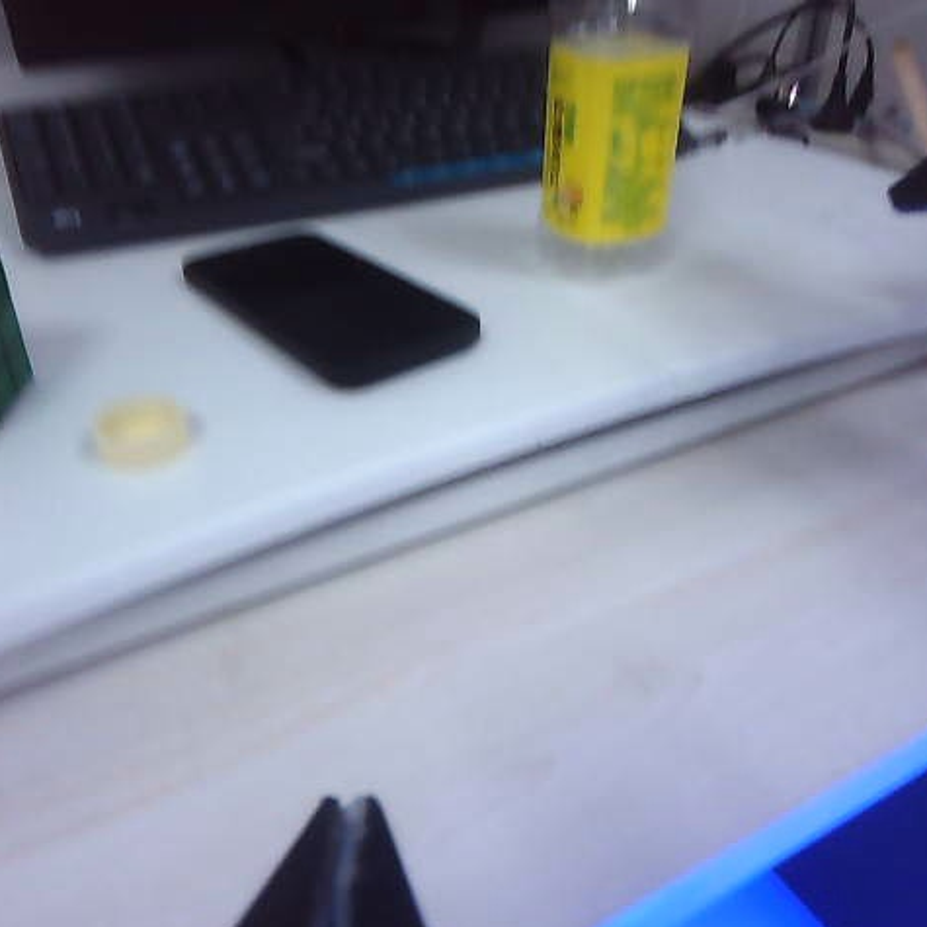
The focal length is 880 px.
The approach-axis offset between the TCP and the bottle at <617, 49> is 369 mm.
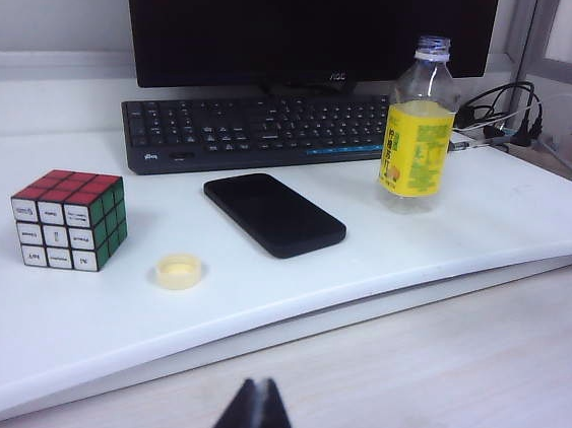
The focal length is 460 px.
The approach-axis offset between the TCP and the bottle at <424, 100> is 364 mm.
